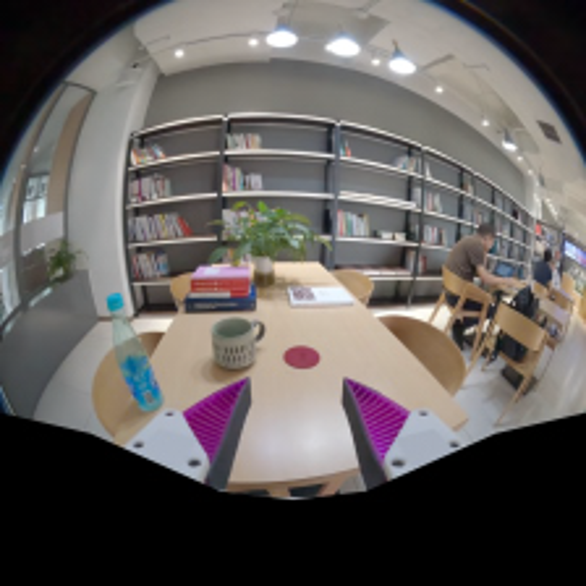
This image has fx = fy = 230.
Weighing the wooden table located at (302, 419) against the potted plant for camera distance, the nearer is the wooden table.
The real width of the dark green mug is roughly 9 cm.
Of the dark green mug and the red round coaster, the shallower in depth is the dark green mug.
